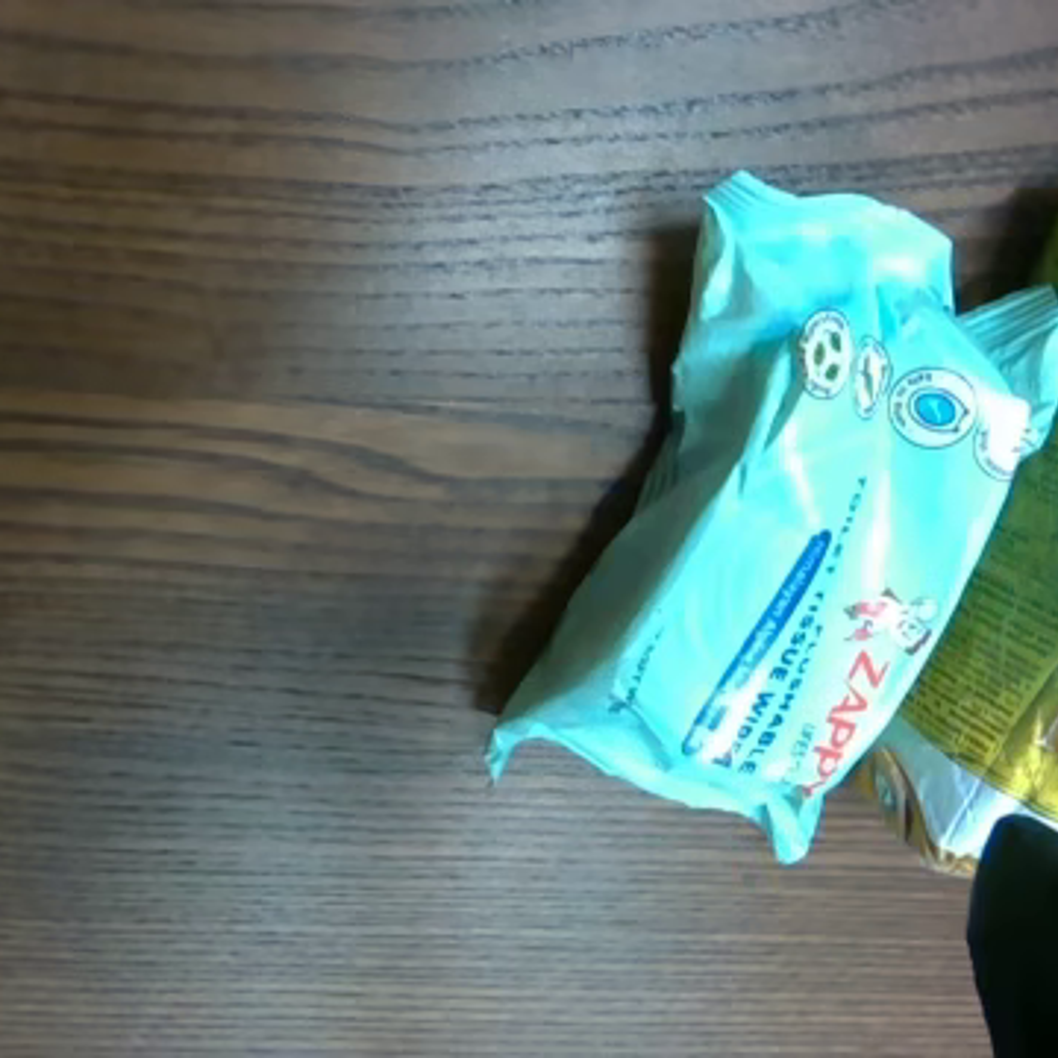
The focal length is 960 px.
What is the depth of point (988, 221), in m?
0.19
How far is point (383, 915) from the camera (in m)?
0.22
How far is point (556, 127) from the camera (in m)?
0.17
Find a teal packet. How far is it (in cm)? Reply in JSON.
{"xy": [865, 407], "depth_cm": 15.9}
